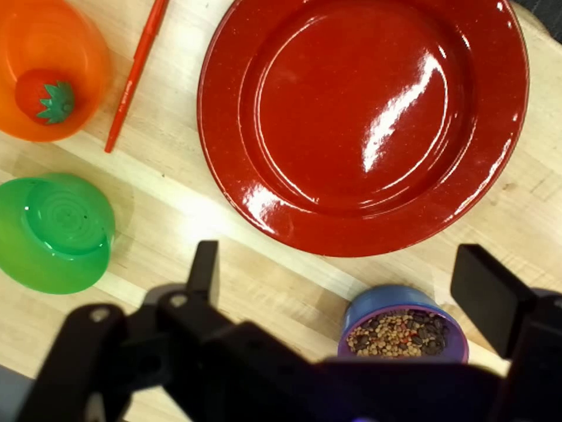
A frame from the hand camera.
The surface at (463,351) from the surface at (247,346), distance? Roughly is fine. The distance is about 382 mm.
Determine whether the surface at (20,271) is positioned farther from the camera than the surface at (247,346). yes
Find the distance between the surface at (162,347) and the camera. Roughly is fine. The depth is 109 mm.
What's the z-distance of the surface at (314,298) from the camera? Roughly is fine. 454 mm or so.
Need depth of the surface at (386,258) from the camera. Roughly is fine. The surface at (386,258) sits about 432 mm away.
depth of the surface at (463,351)
Roughly is fine. Maybe 411 mm.
Please estimate how far the surface at (20,271) lies from the surface at (162,347). Roughly is fine. About 367 mm.
